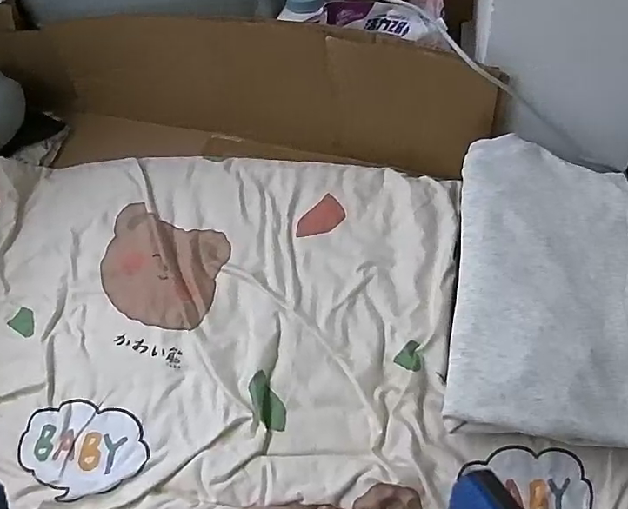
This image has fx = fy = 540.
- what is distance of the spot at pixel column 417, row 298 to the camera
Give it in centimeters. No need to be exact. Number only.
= 67
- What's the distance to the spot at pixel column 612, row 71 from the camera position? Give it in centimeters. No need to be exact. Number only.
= 56
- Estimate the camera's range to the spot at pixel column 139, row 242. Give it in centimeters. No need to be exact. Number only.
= 75
